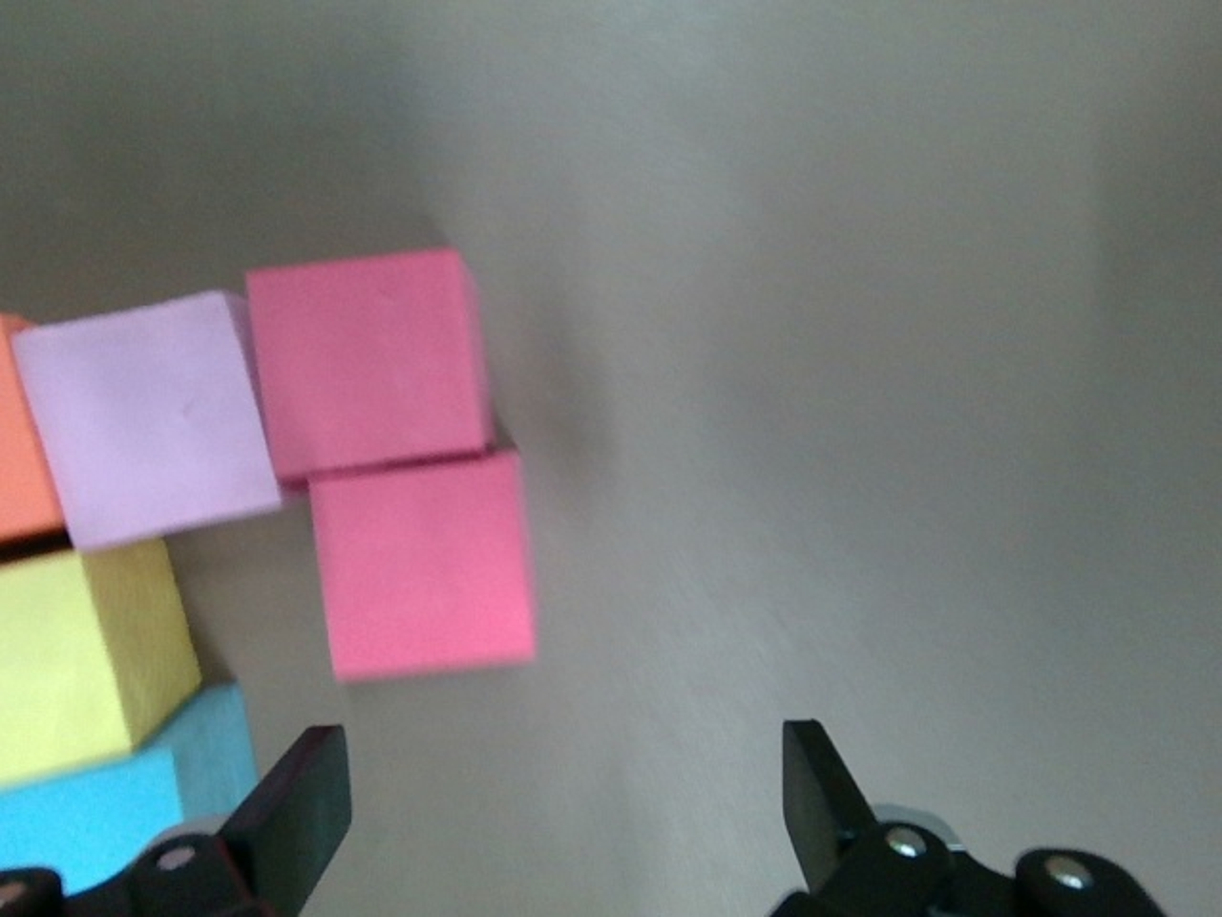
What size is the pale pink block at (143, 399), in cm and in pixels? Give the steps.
Actual size ≈ 6.4 cm
Endpoints: (126, 312), (171, 531)
Apparent size = sqrt((171 - 126)^2 + (531 - 312)^2) = 224 px
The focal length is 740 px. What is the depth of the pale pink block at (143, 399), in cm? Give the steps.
Distance = focal length * actual size / apparent size = 740 * 6.4 / 224 = 21.1 cm
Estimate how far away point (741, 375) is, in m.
0.283
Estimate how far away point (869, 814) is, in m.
0.115
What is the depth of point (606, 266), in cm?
27.6
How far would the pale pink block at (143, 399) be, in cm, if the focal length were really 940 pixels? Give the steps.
Distance = focal length * actual size / apparent size = 940 * 6.4 / 224 = 26.9 cm
